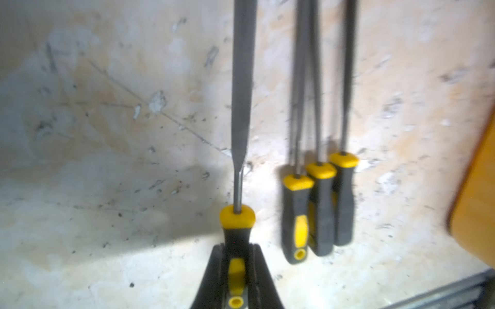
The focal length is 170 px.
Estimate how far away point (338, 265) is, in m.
0.150
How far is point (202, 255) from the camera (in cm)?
11.4
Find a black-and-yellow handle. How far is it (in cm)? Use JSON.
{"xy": [344, 162], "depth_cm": 10.3}
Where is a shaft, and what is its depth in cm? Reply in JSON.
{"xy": [349, 31], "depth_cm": 9.5}
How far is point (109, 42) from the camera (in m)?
0.074
